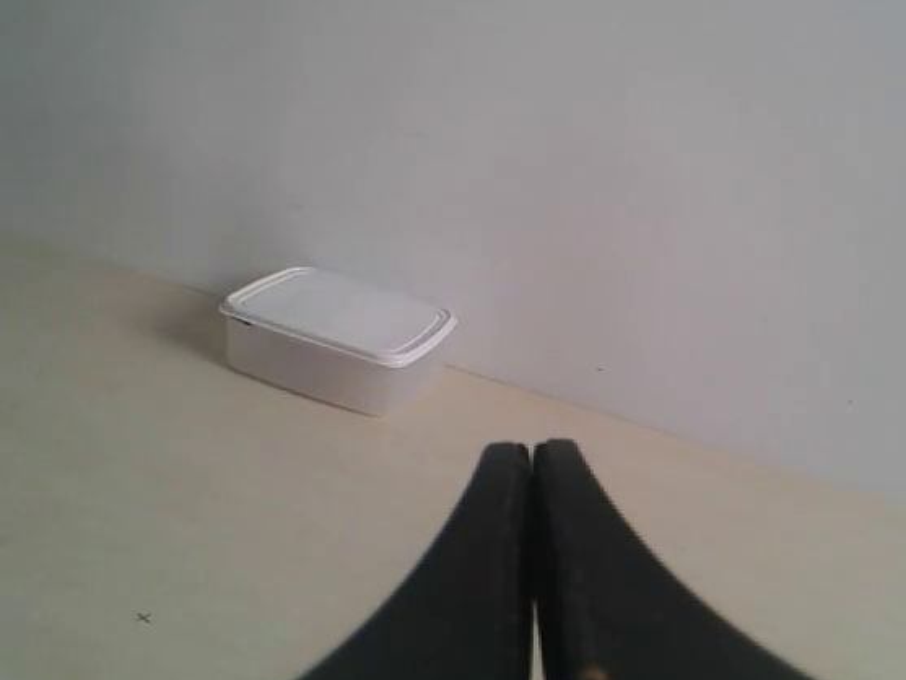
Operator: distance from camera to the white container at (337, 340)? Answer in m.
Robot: 0.679 metres.
